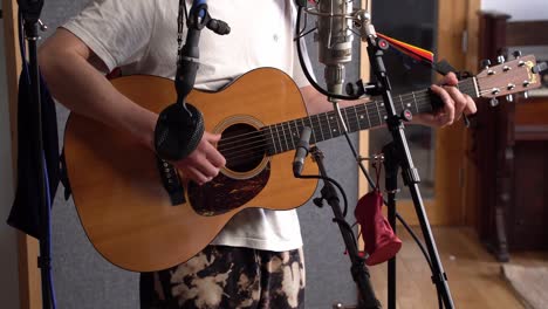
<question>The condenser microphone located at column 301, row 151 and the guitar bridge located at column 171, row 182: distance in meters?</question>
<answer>0.4 meters</answer>
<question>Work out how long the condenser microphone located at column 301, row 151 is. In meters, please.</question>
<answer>0.1 meters</answer>
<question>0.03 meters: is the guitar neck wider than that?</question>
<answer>yes</answer>
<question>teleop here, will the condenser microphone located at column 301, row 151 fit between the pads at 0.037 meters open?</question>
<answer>yes</answer>
